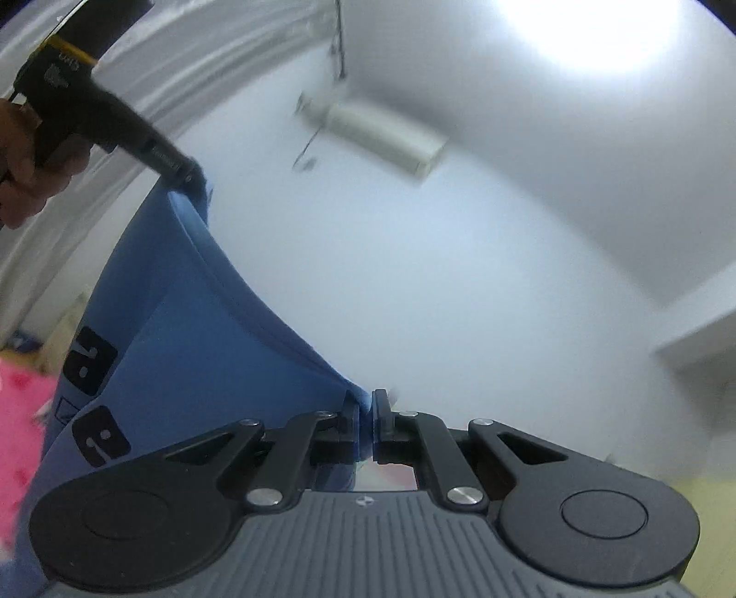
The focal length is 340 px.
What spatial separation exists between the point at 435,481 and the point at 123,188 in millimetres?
1767

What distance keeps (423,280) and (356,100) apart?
1289 millimetres

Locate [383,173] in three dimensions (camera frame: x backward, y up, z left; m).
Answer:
(-1.878, 0.825, -0.091)

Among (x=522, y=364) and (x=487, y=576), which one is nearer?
(x=487, y=576)

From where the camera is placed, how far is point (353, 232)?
5.787ft

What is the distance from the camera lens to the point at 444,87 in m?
1.540

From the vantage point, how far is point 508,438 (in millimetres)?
80

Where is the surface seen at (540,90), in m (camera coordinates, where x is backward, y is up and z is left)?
(-1.203, 1.055, -0.806)

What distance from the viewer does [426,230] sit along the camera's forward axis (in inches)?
69.22

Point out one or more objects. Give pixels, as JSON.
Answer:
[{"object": "blue garment", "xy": [184, 350]}]

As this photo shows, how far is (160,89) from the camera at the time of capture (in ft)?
3.398

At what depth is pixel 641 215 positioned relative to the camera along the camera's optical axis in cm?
129.0

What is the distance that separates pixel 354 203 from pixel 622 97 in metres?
1.492

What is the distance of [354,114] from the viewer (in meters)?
1.860

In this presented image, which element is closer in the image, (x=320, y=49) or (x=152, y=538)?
(x=152, y=538)

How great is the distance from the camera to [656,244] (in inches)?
52.47

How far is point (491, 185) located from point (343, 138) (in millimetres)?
956

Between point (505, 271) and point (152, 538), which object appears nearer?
point (152, 538)
